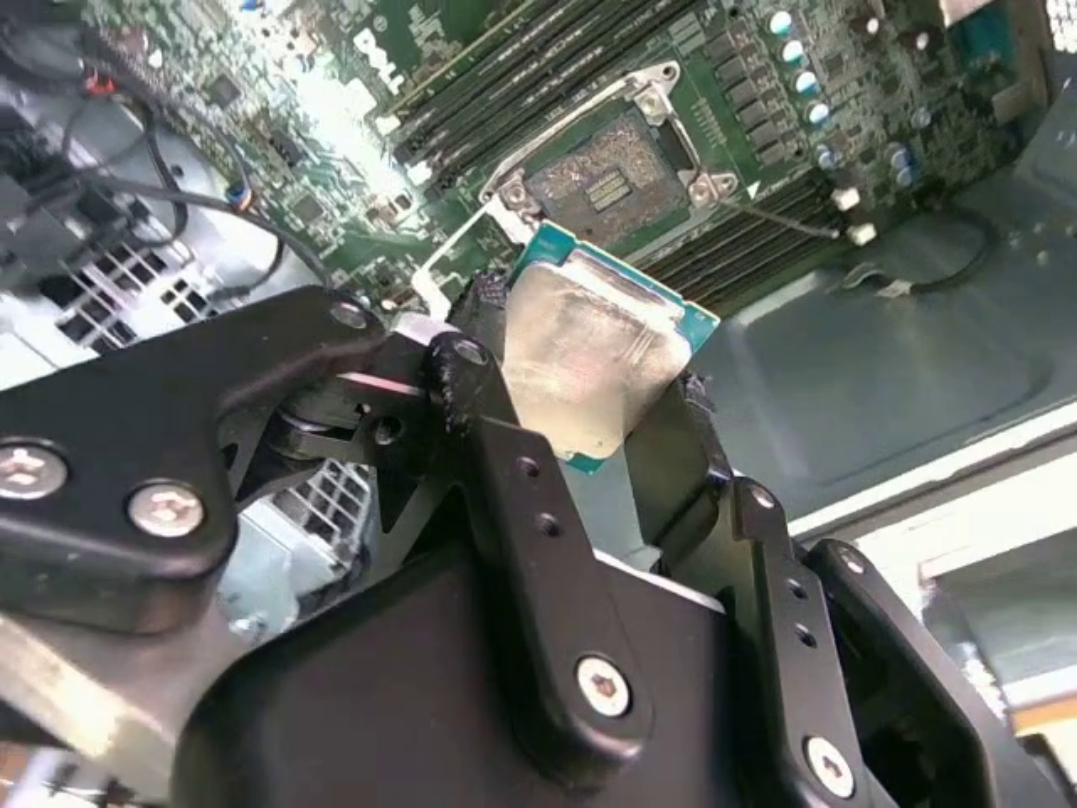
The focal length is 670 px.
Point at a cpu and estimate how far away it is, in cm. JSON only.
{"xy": [588, 345], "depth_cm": 14.4}
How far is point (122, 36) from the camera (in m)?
0.274
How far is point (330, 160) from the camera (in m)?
0.302
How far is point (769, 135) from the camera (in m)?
0.290
